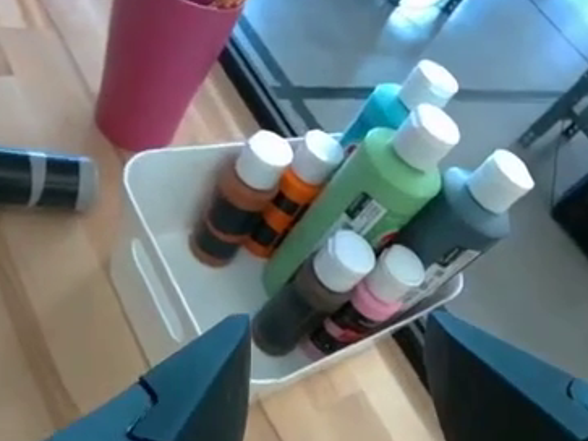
How far into the scene is the grey bottle at (459, 224), counting from the camera? Report lengths in mm. Roughly is fine. Don't use digits. two hundred eighty-four millimetres
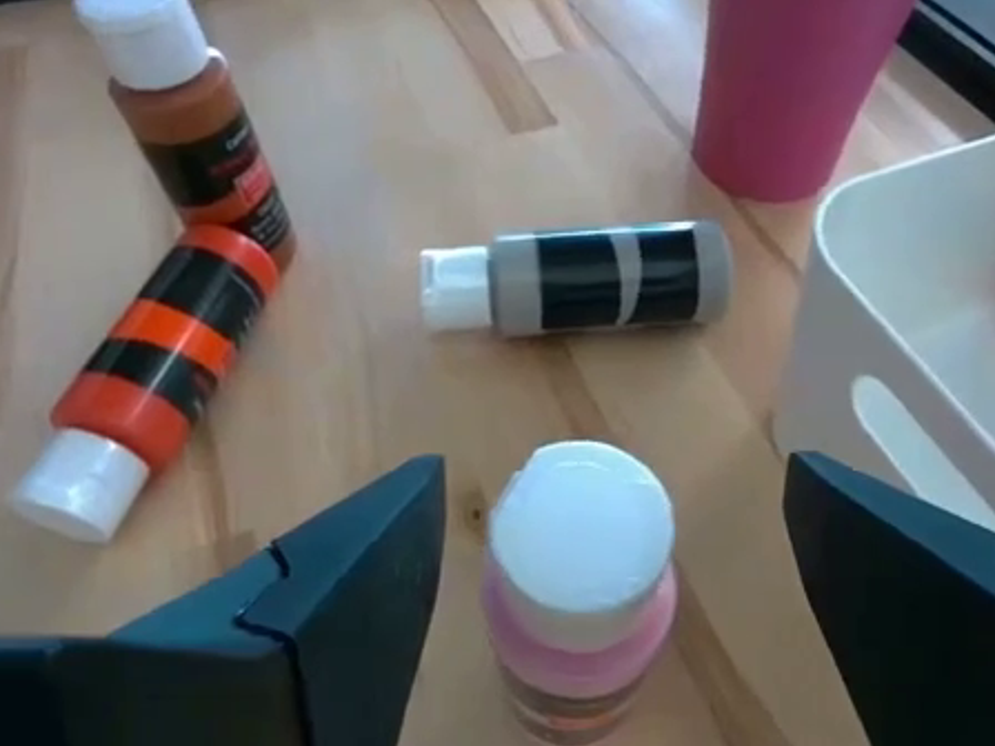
How far into the scene is the white cap at (72, 496), counting from the camera? Report lengths in mm. Roughly is fine. Don't use digits. one hundred eighty-four millimetres
